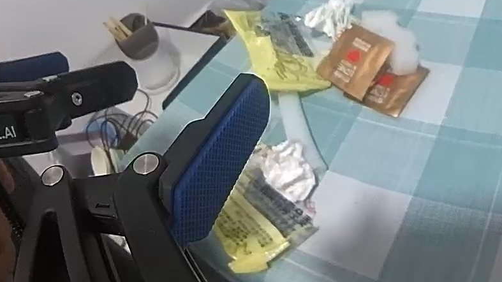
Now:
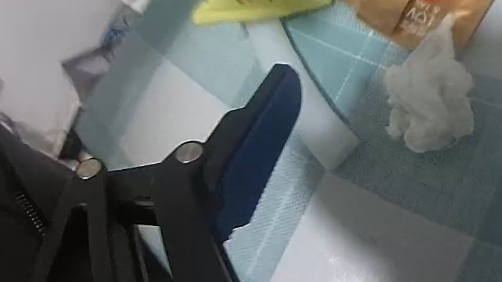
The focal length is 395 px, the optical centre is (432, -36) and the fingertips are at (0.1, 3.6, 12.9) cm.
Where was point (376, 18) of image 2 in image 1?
[354, 93]
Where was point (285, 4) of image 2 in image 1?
[305, 83]
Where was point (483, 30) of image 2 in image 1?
[413, 99]
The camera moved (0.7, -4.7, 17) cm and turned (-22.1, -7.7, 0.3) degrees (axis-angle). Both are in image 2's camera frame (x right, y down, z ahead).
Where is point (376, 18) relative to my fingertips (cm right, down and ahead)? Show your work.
Same point in image 1: (354, 93)
Lens distortion: too large to triangulate
Depth ~ 19.5 cm
Right of the camera = (x - centre x) * depth / focal length = (376 - 432) * 19.5 / 395 = -2.8 cm
Down from the camera = (y - centre y) * depth / focal length = (18 - (-36)) * 19.5 / 395 = 2.7 cm
Offset = (right, down, depth) - fingertips = (-2.8, 2.7, 19.5) - (0.1, 3.6, 12.9) = (-2.9, -0.9, 6.6) cm
If I closed now, would that point be between the fingertips? no
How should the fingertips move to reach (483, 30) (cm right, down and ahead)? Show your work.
Same point in image 1: (413, 99)
Lens distortion: too large to triangulate
Depth ~ 18.7 cm
Right of the camera = (x - centre x) * depth / focal length = (483 - 432) * 18.7 / 395 = 2.4 cm
Down from the camera = (y - centre y) * depth / focal length = (30 - (-36)) * 18.7 / 395 = 3.1 cm
Offset = (right, down, depth) - fingertips = (2.4, 3.1, 18.7) - (0.1, 3.6, 12.9) = (2.3, -0.5, 5.8) cm
If I closed now, would that point be between the fingertips? no
